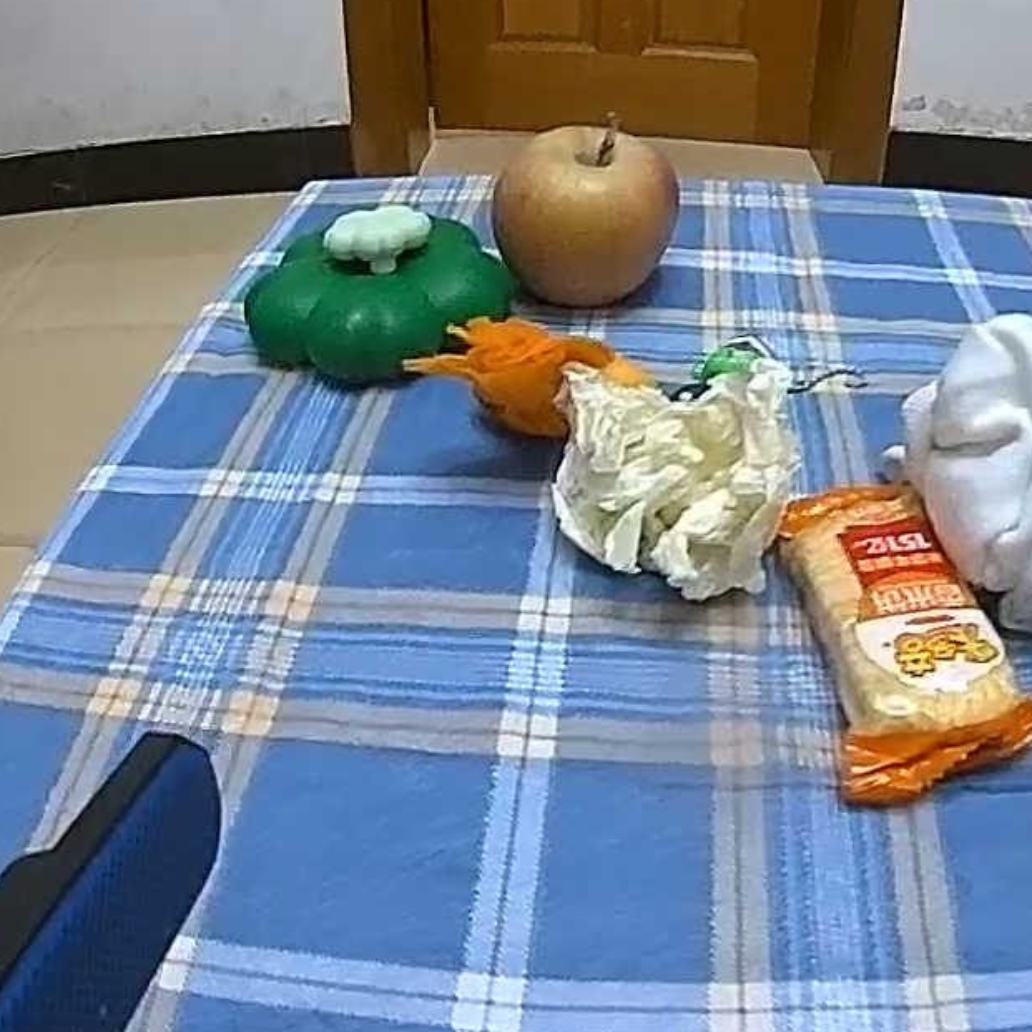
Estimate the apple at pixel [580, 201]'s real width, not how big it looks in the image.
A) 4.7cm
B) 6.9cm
B
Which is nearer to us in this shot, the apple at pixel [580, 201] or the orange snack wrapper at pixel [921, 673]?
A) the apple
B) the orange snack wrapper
B
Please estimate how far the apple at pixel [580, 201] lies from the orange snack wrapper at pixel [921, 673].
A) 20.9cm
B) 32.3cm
A
